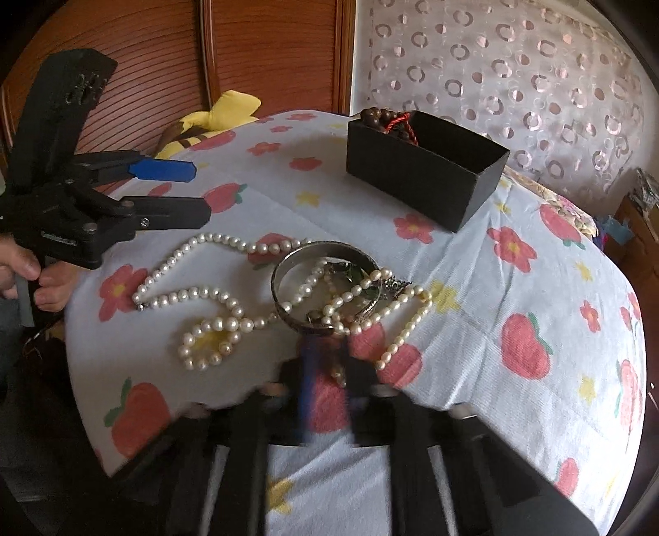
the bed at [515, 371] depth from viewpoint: 5 in
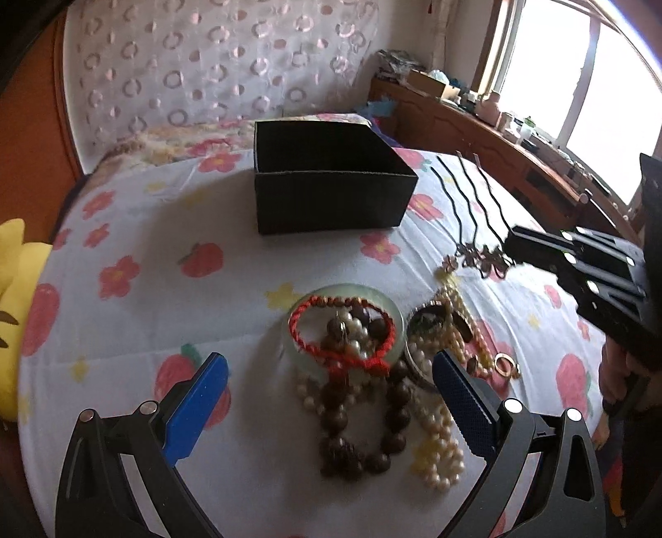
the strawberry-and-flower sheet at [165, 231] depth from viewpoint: 7 in
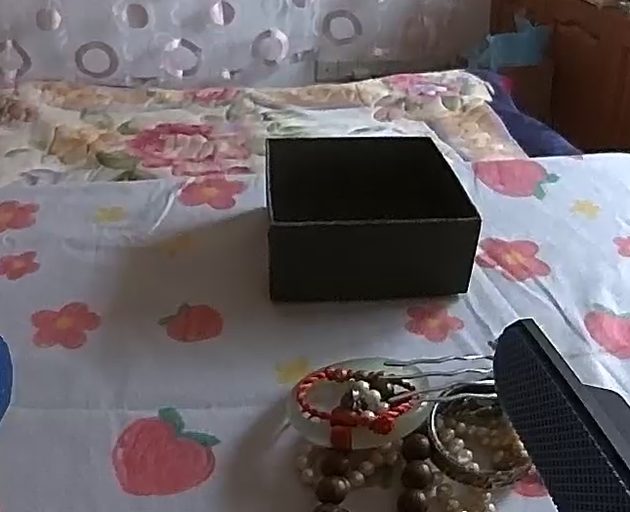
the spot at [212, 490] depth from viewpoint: 10 in
